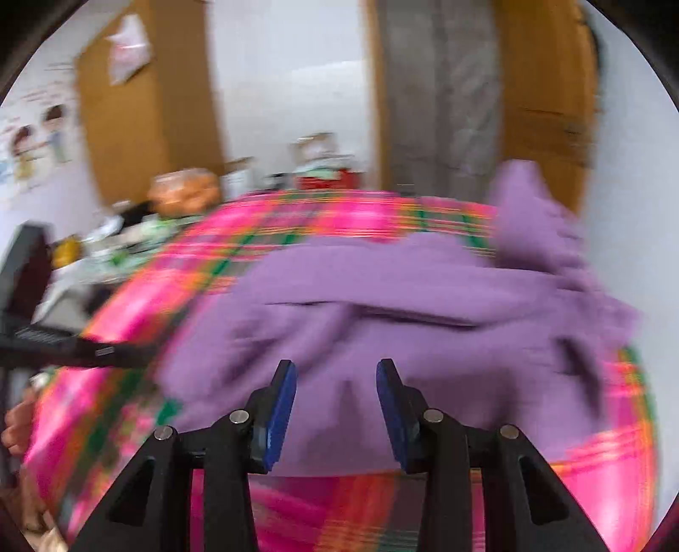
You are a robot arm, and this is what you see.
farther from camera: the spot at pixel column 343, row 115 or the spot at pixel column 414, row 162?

Looks like the spot at pixel column 414, row 162.

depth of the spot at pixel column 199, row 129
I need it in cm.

That's 111.0 cm.

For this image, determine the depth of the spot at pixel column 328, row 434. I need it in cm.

The spot at pixel column 328, row 434 sits about 14.8 cm away.

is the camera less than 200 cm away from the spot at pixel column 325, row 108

Yes.

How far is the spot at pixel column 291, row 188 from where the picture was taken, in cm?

Somewhere near 152.8 cm.

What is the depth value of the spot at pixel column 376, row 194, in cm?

That's 50.0 cm.

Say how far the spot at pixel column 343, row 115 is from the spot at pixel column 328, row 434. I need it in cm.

Somewhere around 153.2 cm.

